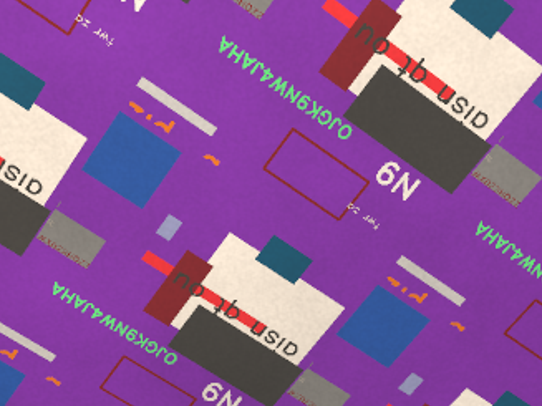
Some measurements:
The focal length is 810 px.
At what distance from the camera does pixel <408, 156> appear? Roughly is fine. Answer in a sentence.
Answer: The scene depth at pixel <408, 156> is 14 cm.
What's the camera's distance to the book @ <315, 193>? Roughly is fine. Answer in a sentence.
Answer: From where the picture was taken, the book @ <315, 193> is about 14 cm away.
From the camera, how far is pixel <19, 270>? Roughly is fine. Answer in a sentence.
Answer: The depth of pixel <19, 270> is 15 cm.
